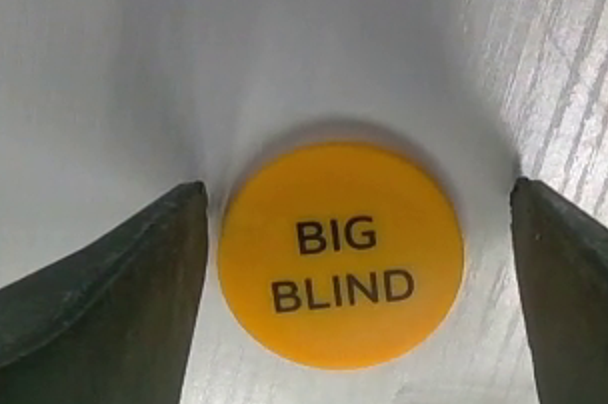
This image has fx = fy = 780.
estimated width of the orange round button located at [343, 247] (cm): 5
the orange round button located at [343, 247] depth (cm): 15
